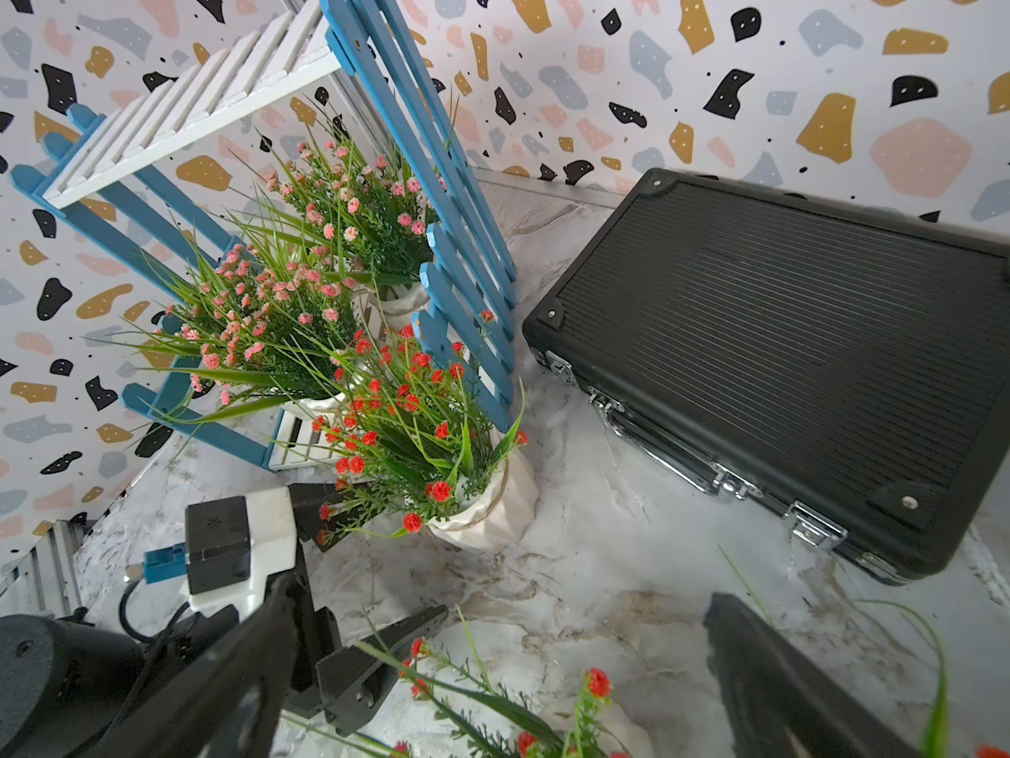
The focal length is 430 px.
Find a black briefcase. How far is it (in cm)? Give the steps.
Position in the image: (816, 351)
Endpoints: (713, 493), (855, 210)
Span in the image = sqrt((855 - 713)**2 + (493 - 210)**2) = 317 px
Physical span ~ 21.7 cm
Depth = focal length * physical span / span in the image = 430 * 21.7 / 317 = 29.4 cm
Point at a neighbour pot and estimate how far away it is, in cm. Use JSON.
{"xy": [488, 527], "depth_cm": 30.6}
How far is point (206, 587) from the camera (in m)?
0.240
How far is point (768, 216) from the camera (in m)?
0.333
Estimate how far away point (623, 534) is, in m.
0.322
